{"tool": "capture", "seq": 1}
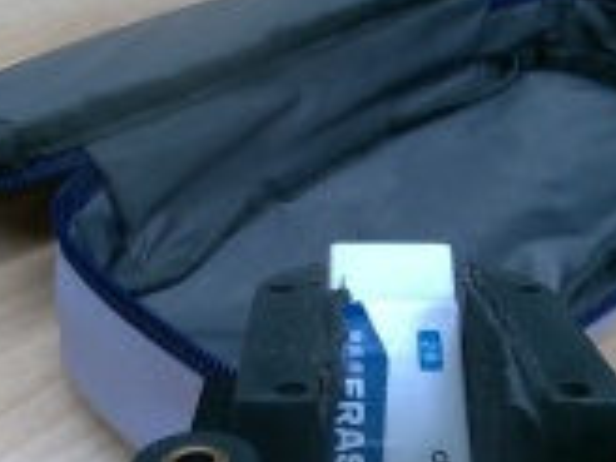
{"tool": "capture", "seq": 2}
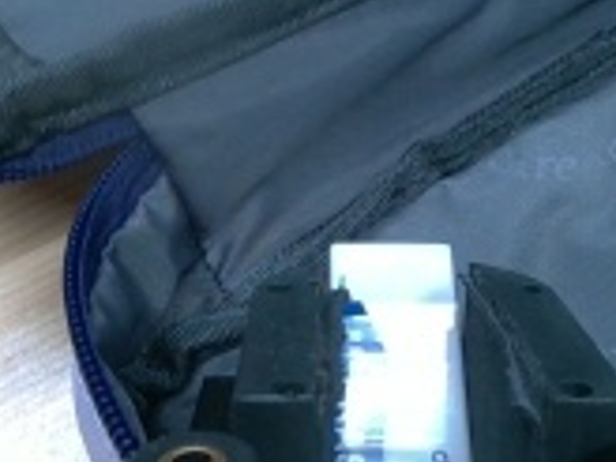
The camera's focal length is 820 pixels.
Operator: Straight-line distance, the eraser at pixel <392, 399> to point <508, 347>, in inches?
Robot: ~0.7 in
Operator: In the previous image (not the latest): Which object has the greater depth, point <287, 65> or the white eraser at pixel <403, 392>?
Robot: It would be point <287, 65>.
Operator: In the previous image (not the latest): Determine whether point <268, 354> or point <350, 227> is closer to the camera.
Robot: The nearer one is point <268, 354>.
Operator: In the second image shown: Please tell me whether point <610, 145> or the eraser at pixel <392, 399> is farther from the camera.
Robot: Point <610, 145> is further away.
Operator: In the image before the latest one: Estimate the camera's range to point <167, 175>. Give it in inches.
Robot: That's 9.0 in.
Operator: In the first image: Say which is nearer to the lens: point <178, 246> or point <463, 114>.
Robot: Closer: point <178, 246>
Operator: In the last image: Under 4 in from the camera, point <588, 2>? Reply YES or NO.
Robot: NO
